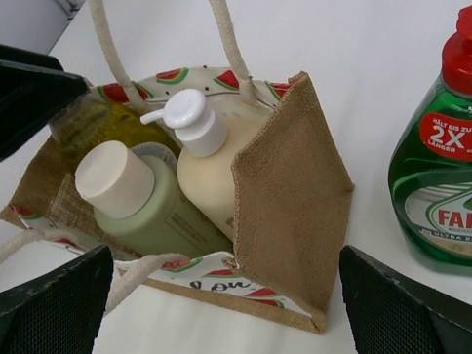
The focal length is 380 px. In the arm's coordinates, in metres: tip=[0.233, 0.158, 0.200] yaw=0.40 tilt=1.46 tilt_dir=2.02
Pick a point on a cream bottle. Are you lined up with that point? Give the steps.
Cream bottle: pixel (141, 208)
Spot straight below the gripper: (323, 349)
Gap right in the picture ≈ -0.094 m
Gap up in the picture ≈ 0.080 m
Picture right, in the arm's axes = (cos(yaw), sin(yaw)) = (cos(0.40), sin(0.40)) = (0.921, 0.389)
Picture up, in the arm's axes = (-sin(yaw), cos(yaw)) = (-0.389, 0.921)
Move = gap right · picture right + gap up · picture up = -0.094 · (0.921, 0.389) + 0.080 · (-0.389, 0.921) = (-0.118, 0.037) m
Target = tip + move = (0.233, 0.158) + (-0.118, 0.037) = (0.115, 0.195) m
Distance to move = √((-0.118)² + 0.037²) = 0.124 m
Lined up (within 0.02 m)? 0.124 ≥ 0.02, so no
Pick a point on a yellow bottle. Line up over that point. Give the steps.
Yellow bottle: pixel (94, 120)
Spot straight below the gripper: (323, 349)
Gap right in the picture ≈ -0.120 m
Gap up in the picture ≈ 0.141 m
Picture right, in the arm's axes = (cos(yaw), sin(yaw)) = (cos(0.40), sin(0.40)) = (0.921, 0.389)
Picture up, in the arm's axes = (-sin(yaw), cos(yaw)) = (-0.389, 0.921)
Move = gap right · picture right + gap up · picture up = -0.120 · (0.921, 0.389) + 0.141 · (-0.389, 0.921) = (-0.165, 0.083) m
Target = tip + move = (0.233, 0.158) + (-0.165, 0.083) = (0.068, 0.241) m
Distance to move = √((-0.165)² + 0.083²) = 0.185 m
Lined up before the move (within 0.02 m)? 0.185 ≥ 0.02, so no
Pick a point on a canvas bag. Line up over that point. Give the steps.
Canvas bag: pixel (294, 185)
Spot straight below the gripper: (323, 349)
Gap right in the picture ≈ 0.009 m (measured in the arm's xy plane; from this camera angle, the point appears left of the landing spot)
Gap up in the picture ≈ 0.095 m
Picture right, in the arm's axes = (cos(yaw), sin(yaw)) = (cos(0.40), sin(0.40)) = (0.921, 0.389)
Picture up, in the arm's axes = (-sin(yaw), cos(yaw)) = (-0.389, 0.921)
Move = gap right · picture right + gap up · picture up = 0.009 · (0.921, 0.389) + 0.095 · (-0.389, 0.921) = (-0.029, 0.091) m
Target = tip + move = (0.233, 0.158) + (-0.029, 0.091) = (0.204, 0.249) m
Distance to move = √((-0.029)² + 0.091²) = 0.096 m
Lined up before the move (within 0.02 m)? 0.096 ≥ 0.02, so no
